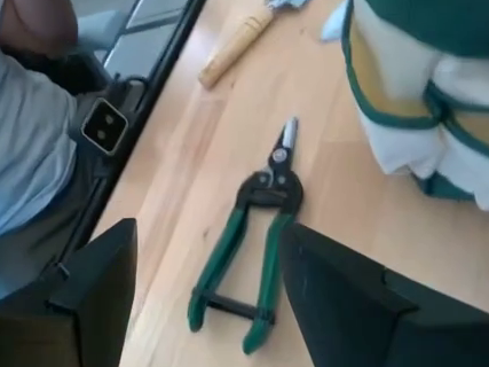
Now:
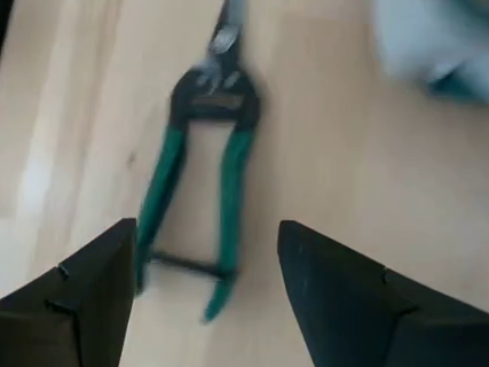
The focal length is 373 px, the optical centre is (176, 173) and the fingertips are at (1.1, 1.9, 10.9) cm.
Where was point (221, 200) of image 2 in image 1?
[266, 260]
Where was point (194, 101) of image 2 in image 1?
[254, 192]
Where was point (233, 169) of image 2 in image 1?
[276, 238]
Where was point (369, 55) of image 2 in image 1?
[376, 168]
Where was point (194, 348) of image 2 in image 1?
out of view
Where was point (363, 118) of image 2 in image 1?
[376, 212]
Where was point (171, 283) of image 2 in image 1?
[222, 328]
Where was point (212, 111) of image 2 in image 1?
[266, 200]
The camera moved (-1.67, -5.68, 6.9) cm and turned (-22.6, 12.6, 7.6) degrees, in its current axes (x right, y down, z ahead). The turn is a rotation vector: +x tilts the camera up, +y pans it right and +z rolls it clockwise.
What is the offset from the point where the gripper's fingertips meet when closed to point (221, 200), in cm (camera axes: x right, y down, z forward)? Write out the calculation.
Same point in image 1: (266, 260)
Lens distortion: small
With the camera's turn undone = (266, 260) rotated by (22.6, -12.6, -7.6) degrees = (182, 103)
Parallax in y = 103 - 200 = -97 px
Pixels from centre = 103 - 173 = -70 px
Depth = (focal length · move down - pixels from centre · move ahead) / parallax = (373 · (-5.68) - (-70) · 6.9) / (-97) = (-2118.64 - (-483)) / (-97) = -1635.64 / (-97) = 16.9 cm
Right of the camera = (x - centre x) · depth / focal length = (221 - 176) · 16.9 / 373 = 2.0 cm
Down from the camera = (y - centre y) · depth / focal length = (200 - 173) · 16.9 / 373 = 1.2 cm
From the fingertips = (right, down, depth) - fingertips = (2.0, 1.2, 16.9) - (1.1, 1.9, 10.9) = (0.9, -0.7, 6.0) cm
Would closing now pinch that exact spot? no
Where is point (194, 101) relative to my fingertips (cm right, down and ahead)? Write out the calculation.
Same point in image 1: (254, 192)
Lens distortion: small
With the camera's turn undone = (254, 192) rotated by (22.6, -12.6, -7.6) degrees = (164, 35)
Parallax in y = 35 - 101 = -66 px
Pixels from centre = 35 - 173 = -138 px
Depth = (focal length · move down - pixels from centre · move ahead) / parallax = (373 · (-5.68) - (-138) · 6.9) / (-66) = (-2118.64 - (-952.2)) / (-66) = -1166.44 / (-66) = 17.7 cm
Right of the camera = (x - centre x) · depth / focal length = (194 - 176) · 17.7 / 373 = 0.9 cm
Down from the camera = (y - centre y) · depth / focal length = (101 - 173) · 17.7 / 373 = -3.4 cm
From the fingertips = (right, down, depth) - fingertips = (0.9, -3.4, 17.7) - (1.1, 1.9, 10.9) = (-0.2, -5.3, 6.8) cm
Would closing now pinch that exact spot? no
